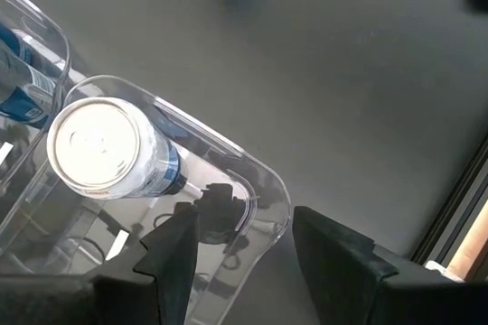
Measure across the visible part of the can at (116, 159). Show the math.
Real span ≈ 6.0 cm
Opposite edges: (116, 98), (116, 198)
Span in pixels = 198 - 98 = 100 px
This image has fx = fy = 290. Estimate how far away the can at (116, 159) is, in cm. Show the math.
Distance = focal length * real span / span in pixels = 290 * 6.0 / 100 = 17.4 cm
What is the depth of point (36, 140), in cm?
30.0
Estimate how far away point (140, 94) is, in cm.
30.8
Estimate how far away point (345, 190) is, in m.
0.298
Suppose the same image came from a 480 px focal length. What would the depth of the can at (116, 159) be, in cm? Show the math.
Distance = focal length * real span / span in pixels = 480 * 6.0 / 100 = 28.8 cm
